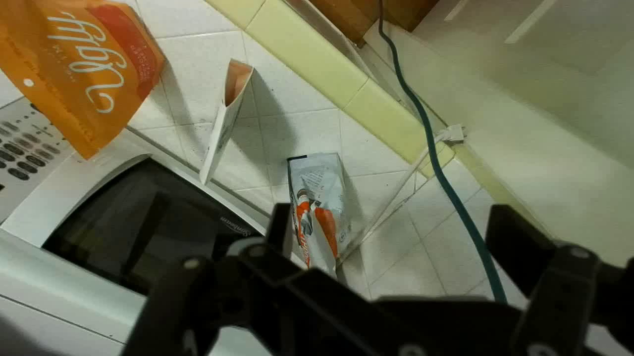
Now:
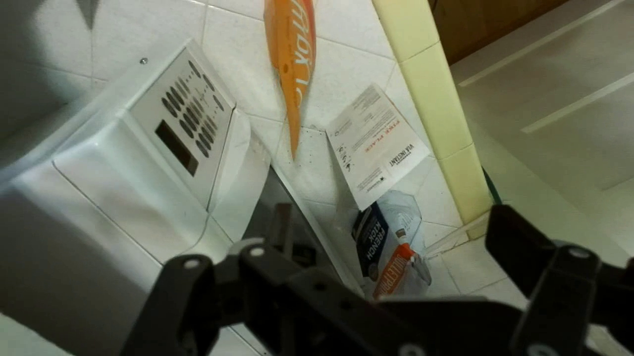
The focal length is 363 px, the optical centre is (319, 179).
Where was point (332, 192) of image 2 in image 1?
[256, 174]
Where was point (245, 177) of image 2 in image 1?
[71, 187]
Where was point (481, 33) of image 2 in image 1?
out of view
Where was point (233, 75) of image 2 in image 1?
hidden
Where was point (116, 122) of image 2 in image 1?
out of view
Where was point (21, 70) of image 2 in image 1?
out of view
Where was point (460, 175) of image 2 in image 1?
[375, 116]
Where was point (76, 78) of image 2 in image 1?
hidden
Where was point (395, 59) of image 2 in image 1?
[239, 28]
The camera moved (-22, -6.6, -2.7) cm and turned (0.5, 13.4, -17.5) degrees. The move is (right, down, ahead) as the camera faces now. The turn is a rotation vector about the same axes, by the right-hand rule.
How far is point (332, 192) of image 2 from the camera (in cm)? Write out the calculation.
Same point in image 1: (256, 174)
Lens distortion: small
With the camera's turn undone = (256, 174) rotated by (-0.5, -13.4, 17.5) degrees = (169, 143)
Disparity in x = 169 - 332 = -163 px
Pixels from centre = 169 - 319 = -150 px
Depth = (focal length × move right - pixels from centre × move ahead) / disparity = (363 × (-22) - (-150) × (-2.7)) / (-163) = (-7986 - 405) / (-163) = -8391 / (-163) = 51.5 cm
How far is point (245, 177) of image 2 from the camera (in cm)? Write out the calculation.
Same point in image 1: (71, 187)
Lens distortion: small
With the camera's turn undone = (71, 187) rotated by (-0.5, -13.4, 17.5) degrees = (-67, 86)
Disparity in x = -67 - 245 = -312 px
Pixels from centre = -67 - 319 = -386 px
Depth = (focal length × move right - pixels from centre × move ahead) / disparity = (363 × (-22) - (-386) × (-2.7)) / (-312) = (-7986 - 1042.2) / (-312) = -9028.2 / (-312) = 28.9 cm
